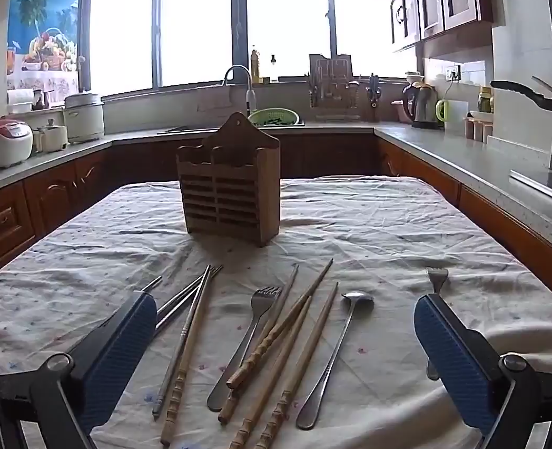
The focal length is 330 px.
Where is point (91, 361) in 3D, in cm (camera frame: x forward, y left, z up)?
(6.8, 4.7, -3.6)

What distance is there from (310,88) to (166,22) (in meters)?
1.31

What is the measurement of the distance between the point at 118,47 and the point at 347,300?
2.68 meters

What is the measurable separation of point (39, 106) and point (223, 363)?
84.77 inches

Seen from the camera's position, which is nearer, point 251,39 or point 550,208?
point 550,208

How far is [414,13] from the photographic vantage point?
4.398 ft

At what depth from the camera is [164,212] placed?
2.009 feet

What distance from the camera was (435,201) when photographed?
0.60 metres

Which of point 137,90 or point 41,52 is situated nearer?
point 41,52

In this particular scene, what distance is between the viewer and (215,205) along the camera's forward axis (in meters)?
0.48

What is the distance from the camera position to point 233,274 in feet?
1.29

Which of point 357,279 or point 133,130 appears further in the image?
point 133,130

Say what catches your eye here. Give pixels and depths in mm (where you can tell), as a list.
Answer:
- kettle (422, 104): 1484 mm
- green basin (274, 117)
- fork (248, 341): 281 mm
- wooden slatted utensil holder (232, 192): 456 mm
- spoon (332, 357): 255 mm

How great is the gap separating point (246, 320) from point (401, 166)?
1.00 meters

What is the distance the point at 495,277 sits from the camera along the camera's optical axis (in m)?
0.33

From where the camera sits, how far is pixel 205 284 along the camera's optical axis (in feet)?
1.19

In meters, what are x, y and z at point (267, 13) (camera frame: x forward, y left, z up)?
(1.986, 0.071, 1.509)

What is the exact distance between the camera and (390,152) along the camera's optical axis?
125.4 centimetres
